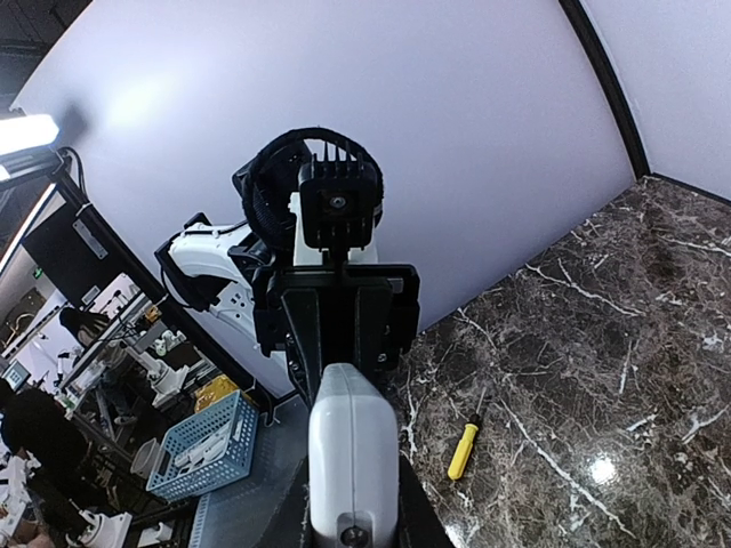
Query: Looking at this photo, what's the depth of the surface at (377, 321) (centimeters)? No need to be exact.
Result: 20 cm from the camera.
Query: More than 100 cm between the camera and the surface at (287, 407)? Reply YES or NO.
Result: NO.
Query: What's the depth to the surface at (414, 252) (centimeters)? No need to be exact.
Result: Somewhere near 75 cm.
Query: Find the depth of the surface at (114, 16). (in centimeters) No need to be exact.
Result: That's 52 cm.
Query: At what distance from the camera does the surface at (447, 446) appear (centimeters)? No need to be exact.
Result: Its depth is about 51 cm.
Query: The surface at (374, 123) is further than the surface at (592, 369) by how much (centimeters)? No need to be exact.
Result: That's about 20 cm.
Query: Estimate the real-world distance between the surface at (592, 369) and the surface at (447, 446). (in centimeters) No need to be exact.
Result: My estimate is 23 cm.
